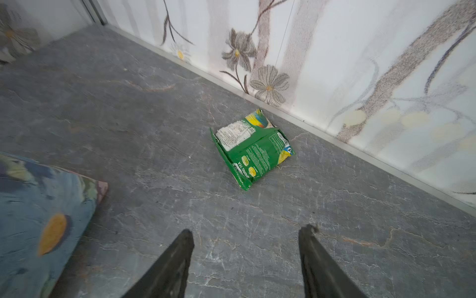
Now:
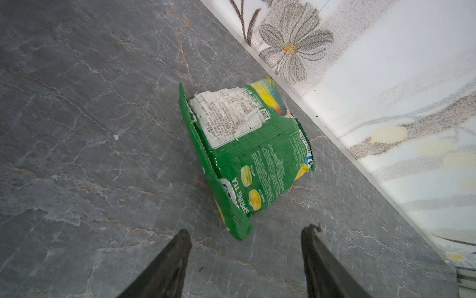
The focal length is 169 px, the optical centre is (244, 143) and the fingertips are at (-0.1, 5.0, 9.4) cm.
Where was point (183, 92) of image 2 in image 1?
[212, 131]
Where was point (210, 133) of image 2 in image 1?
[225, 145]
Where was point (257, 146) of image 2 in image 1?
[248, 146]
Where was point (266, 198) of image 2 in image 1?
[258, 170]
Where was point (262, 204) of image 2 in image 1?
[256, 173]
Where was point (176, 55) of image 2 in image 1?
[208, 115]
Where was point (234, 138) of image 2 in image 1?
[236, 145]
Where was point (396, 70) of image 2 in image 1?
[331, 80]
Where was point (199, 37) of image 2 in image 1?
[217, 102]
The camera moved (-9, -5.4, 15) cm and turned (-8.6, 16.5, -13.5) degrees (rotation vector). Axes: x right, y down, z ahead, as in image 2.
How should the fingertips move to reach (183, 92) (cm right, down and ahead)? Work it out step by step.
Same point in image 1: (212, 131)
Lens distortion: small
Corrected for the turn = (212, 131) rotated by (8.6, -16.5, 13.5) degrees = (163, 88)
Disparity in x = 163 − 183 = -20 px
Pixels from centre = 163 − 244 = -81 px
Depth = (focal length × move right − pixels from centre × move ahead) ÷ disparity = (169 × (-9) − (-81) × 15) ÷ (-20) = (-1521 − (-1215)) ÷ (-20) = -306 ÷ (-20) = 15.3 cm
Right of the camera ≈ -5.6 cm
Down from the camera ≈ -4.4 cm
From the fingertips = (right, down, depth) − fingertips = (-5.6, -4.4, 15.3) − (-0.1, 5.0, 9.4) = (-5.5, -9.4, 5.9) cm
Between the fingers? no
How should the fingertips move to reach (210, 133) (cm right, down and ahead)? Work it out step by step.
Same point in image 1: (225, 145)
Lens distortion: small
Corrected for the turn = (225, 145) rotated by (8.6, -16.5, 13.5) degrees = (176, 108)
Disparity in x = 176 − 210 = -34 px
Pixels from centre = 176 − 244 = -68 px
Depth = (focal length × move right − pixels from centre × move ahead) ÷ disparity = (169 × (-9) − (-68) × 15) ÷ (-34) = (-1521 − (-1020)) ÷ (-34) = -501 ÷ (-34) = 14.7 cm
Right of the camera = (x − centre x) × depth ÷ focal length = (210 − 244) × 14.7 ÷ 169 = -3.0 cm
Down from the camera = (y − centre y) × depth ÷ focal length = (133 − 143) × 14.7 ÷ 169 = -0.9 cm
From the fingertips = (right, down, depth) − fingertips = (-3.0, -0.9, 14.7) − (-0.1, 5.0, 9.4) = (-2.9, -5.9, 5.3) cm
Between the fingers? no
